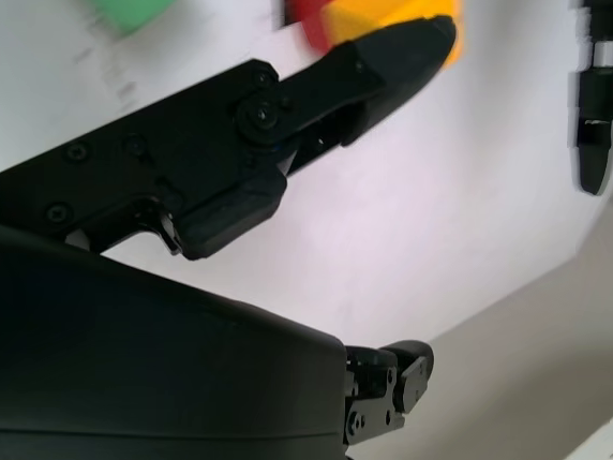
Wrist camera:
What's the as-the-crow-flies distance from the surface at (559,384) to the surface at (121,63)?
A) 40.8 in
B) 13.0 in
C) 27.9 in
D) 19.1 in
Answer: A
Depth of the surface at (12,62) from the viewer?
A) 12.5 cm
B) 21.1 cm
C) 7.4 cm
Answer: B
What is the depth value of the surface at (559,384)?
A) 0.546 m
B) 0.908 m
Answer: B
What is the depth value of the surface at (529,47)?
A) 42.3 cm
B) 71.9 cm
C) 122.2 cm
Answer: A
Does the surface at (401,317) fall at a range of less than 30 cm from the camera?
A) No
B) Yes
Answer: A
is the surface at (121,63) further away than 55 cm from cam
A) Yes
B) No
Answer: B
